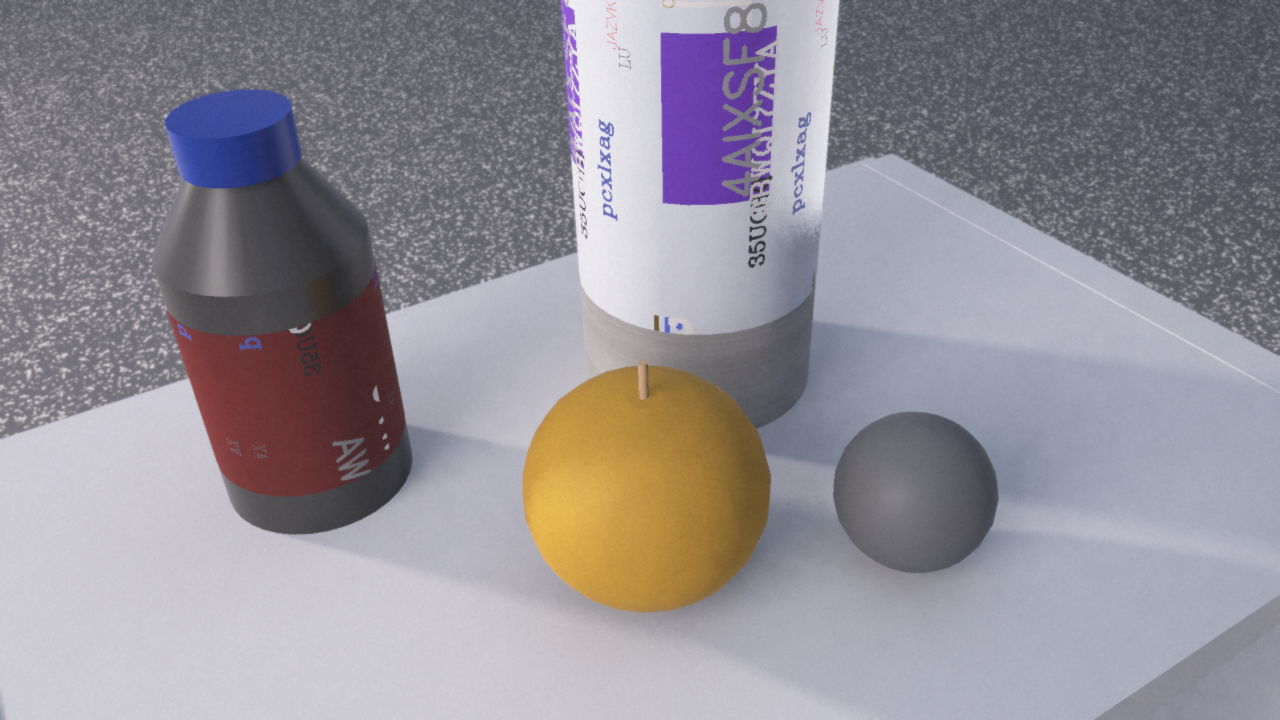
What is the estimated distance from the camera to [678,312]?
319 millimetres

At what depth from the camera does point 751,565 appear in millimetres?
302

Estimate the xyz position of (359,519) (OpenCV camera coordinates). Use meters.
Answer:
(-0.082, 0.047, 0.320)

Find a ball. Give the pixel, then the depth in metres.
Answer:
(915,492), 0.273 metres

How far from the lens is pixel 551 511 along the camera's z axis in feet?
0.864

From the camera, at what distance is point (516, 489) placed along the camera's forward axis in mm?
330

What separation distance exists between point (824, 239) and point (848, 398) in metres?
0.105

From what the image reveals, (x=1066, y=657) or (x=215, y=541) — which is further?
(x=215, y=541)

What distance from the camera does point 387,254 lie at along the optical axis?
1.675m

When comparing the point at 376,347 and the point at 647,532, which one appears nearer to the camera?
the point at 647,532

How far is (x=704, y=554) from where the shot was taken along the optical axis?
0.852ft

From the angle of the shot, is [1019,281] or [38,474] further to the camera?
[1019,281]

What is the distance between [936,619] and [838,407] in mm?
90

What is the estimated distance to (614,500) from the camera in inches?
10.02

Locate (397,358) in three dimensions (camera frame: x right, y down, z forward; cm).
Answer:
(-8.5, -0.1, 38.6)

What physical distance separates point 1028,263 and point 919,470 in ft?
0.609

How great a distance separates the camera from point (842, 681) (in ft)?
0.887

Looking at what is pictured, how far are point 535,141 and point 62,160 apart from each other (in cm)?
85.1
